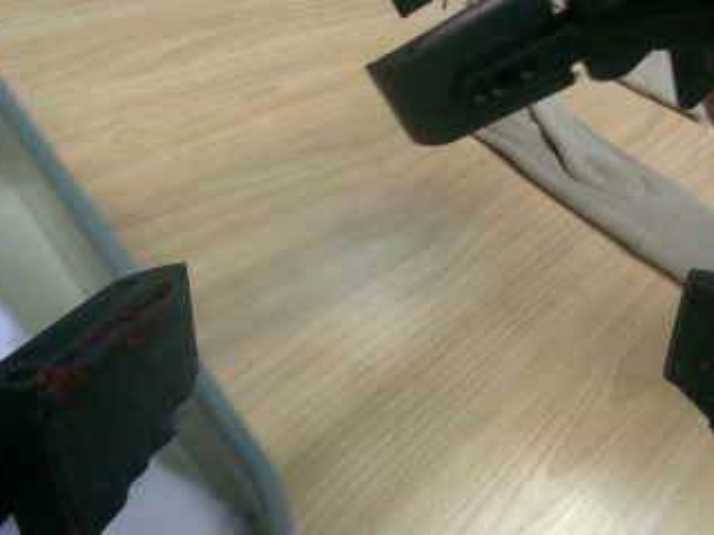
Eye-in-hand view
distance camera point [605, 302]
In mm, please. Approx. 278 millimetres.
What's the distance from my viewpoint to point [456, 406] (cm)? Approx. 22.7 centimetres.
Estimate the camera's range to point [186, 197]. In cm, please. Approx. 26.8 centimetres.
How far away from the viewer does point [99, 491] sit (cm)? Approx. 6.3 centimetres.
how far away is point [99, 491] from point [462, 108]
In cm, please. Approx. 9.8 centimetres.
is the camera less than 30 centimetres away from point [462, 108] Yes.
